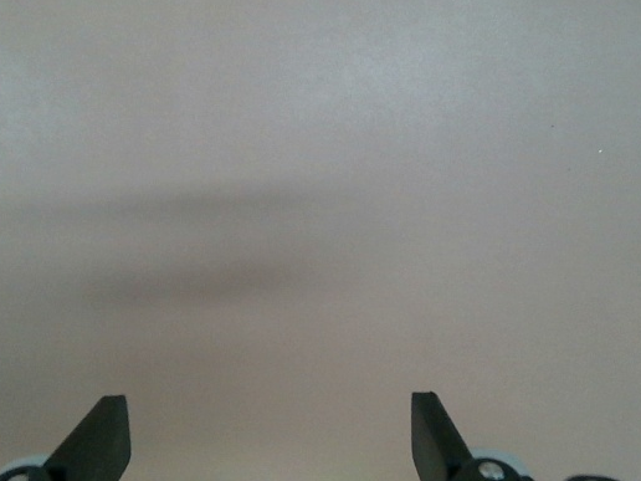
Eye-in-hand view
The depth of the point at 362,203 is 58.9 cm.
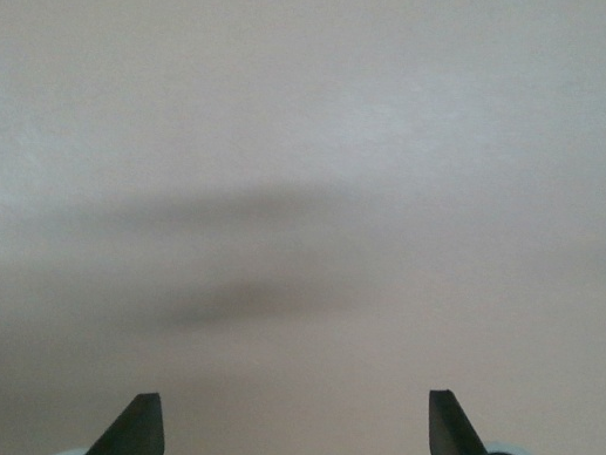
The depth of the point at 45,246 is 45.9 cm.
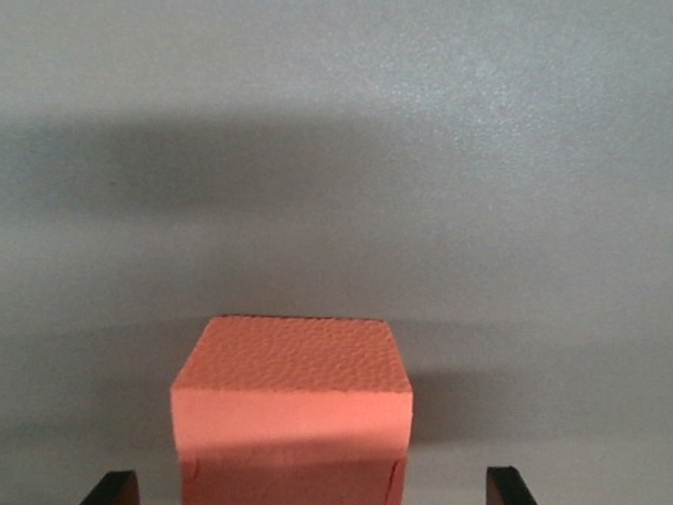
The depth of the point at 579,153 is 18.2 cm.
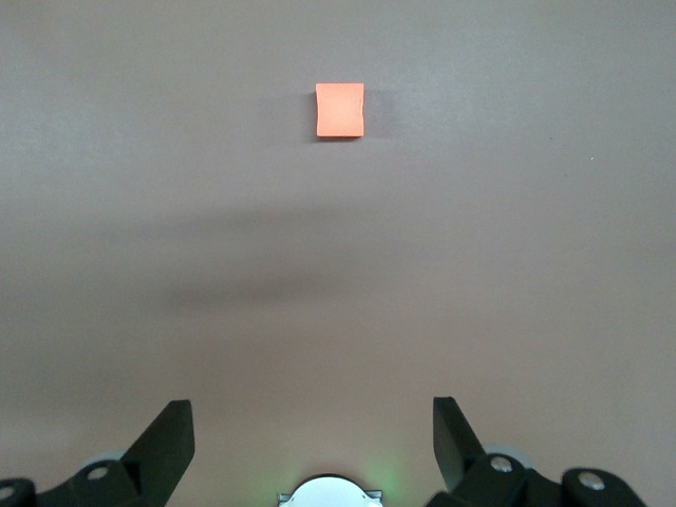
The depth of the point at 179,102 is 56.3 cm.
